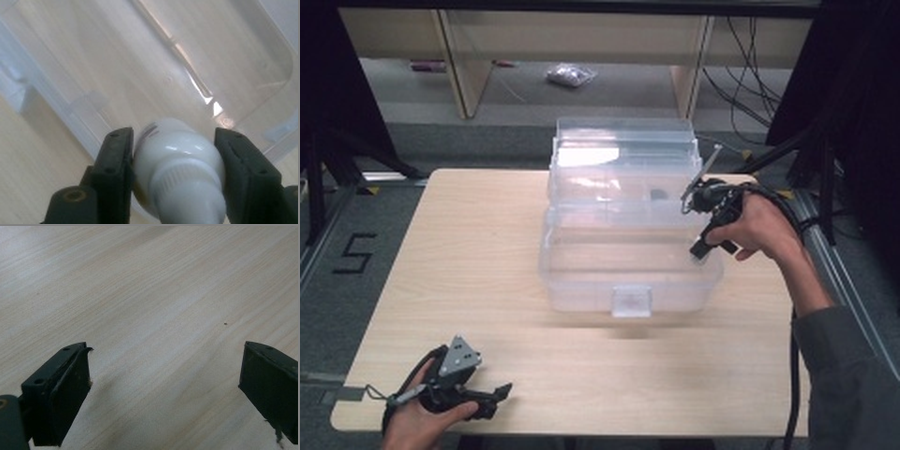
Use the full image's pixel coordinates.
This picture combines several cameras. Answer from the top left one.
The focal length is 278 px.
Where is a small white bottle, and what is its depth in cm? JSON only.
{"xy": [180, 185], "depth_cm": 7.3}
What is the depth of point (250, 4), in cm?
25.5
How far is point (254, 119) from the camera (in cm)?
26.3
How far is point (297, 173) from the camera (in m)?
0.269
